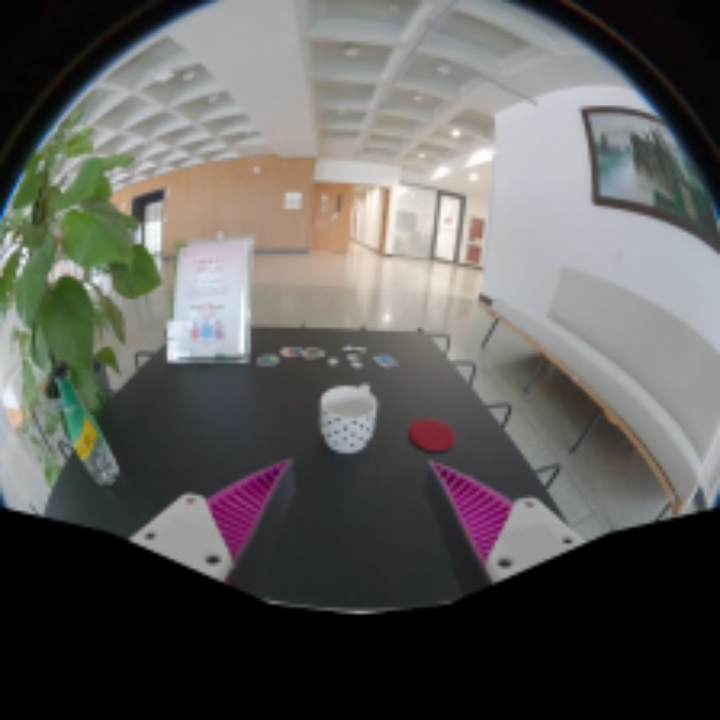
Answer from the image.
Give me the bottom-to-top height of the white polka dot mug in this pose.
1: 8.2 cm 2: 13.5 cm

1

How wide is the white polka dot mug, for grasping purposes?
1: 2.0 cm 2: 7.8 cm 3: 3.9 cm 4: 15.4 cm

2

